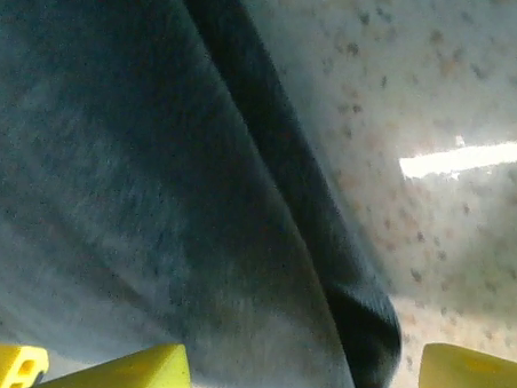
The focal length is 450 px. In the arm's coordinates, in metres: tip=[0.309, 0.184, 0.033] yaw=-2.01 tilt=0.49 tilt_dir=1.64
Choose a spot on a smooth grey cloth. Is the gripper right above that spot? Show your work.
Smooth grey cloth: at (133, 197)
Where the gripper would land: (315, 342)
Offset right in the picture ≈ -0.042 m
Offset up in the picture ≈ 0.027 m
Picture right, in the arm's axes = (cos(yaw), sin(yaw)) = (cos(-2.01), sin(-2.01)) = (-0.425, -0.905)
Picture up, in the arm's axes = (-sin(yaw), cos(yaw)) = (0.905, -0.425)
Move = offset right × picture right + offset up × picture up = -0.042 × (-0.425, -0.905) + 0.027 × (0.905, -0.425) = (0.042, 0.027) m
Goal = tip + move = (0.309, 0.184) + (0.042, 0.027) = (0.351, 0.211) m
Length of the move = √(0.042² + 0.027²) = 0.050 m
Lined up (within 0.02 m)? 0.050 ≥ 0.02, so no
